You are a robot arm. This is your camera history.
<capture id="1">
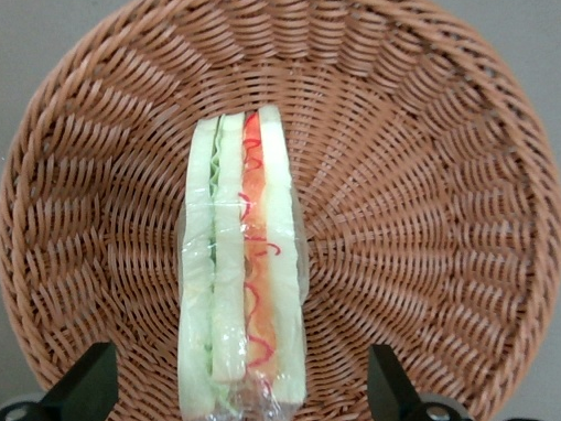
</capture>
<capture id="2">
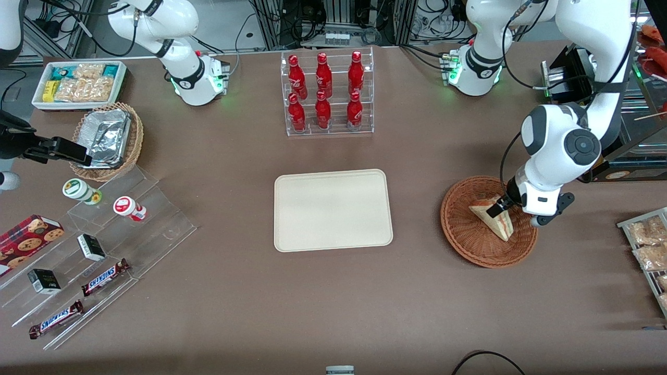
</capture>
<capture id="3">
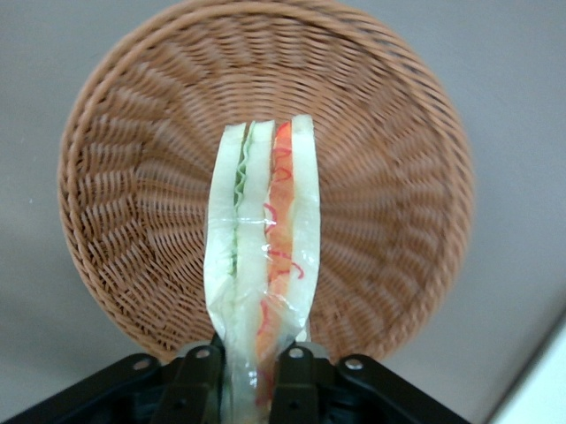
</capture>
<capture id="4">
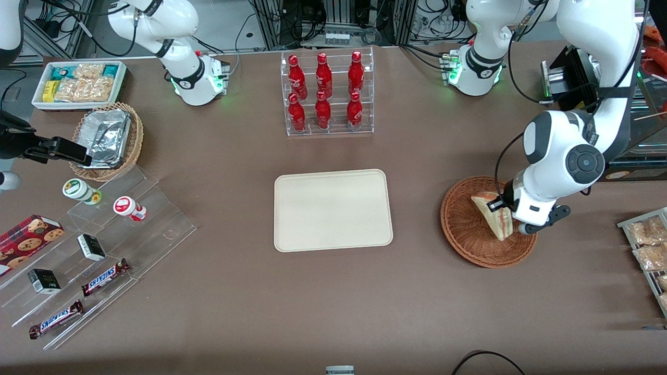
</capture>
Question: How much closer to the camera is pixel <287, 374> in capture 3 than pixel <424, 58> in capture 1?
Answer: 11.1 cm

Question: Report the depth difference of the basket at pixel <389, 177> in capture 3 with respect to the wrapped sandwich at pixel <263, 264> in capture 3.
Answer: 13.9 cm

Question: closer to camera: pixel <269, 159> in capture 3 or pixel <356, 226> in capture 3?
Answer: pixel <269, 159> in capture 3

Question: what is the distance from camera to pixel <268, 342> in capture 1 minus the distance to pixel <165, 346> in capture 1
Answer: -11.1 cm

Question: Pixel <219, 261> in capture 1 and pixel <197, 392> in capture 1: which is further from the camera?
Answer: pixel <219, 261> in capture 1

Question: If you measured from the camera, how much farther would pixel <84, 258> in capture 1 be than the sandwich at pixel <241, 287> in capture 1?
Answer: 8.6 cm

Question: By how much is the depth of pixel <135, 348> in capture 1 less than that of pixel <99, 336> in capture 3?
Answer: 7.2 cm

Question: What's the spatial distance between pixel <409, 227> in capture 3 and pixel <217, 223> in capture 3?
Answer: 18.2 cm

